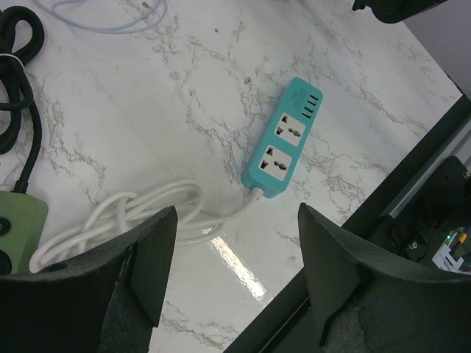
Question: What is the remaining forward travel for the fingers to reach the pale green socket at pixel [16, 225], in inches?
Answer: Estimated 1.7 in.

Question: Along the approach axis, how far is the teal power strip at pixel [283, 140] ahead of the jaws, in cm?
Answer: Approx. 17.3 cm.

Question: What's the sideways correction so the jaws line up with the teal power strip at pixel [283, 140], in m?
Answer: Should be 0.054 m right.

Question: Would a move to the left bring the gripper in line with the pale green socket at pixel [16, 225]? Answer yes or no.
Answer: yes

